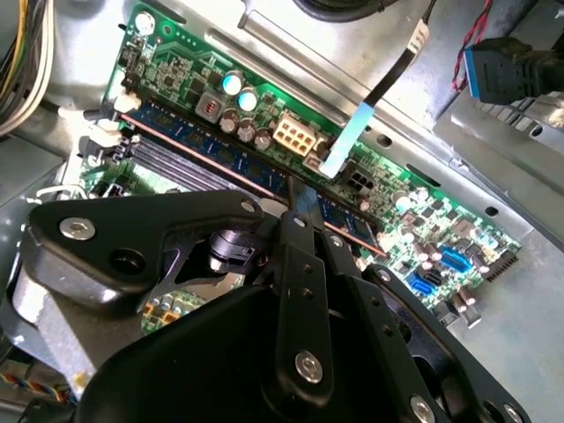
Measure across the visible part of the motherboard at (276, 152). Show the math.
Real span ≈ 21.7 cm
Edge pixels: (106, 96), (492, 223)
Apparent span = √((492 - 106)² + (223 - 96)²) = 406 px
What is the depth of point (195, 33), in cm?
15.4
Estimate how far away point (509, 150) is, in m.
0.131
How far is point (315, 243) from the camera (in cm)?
12.4
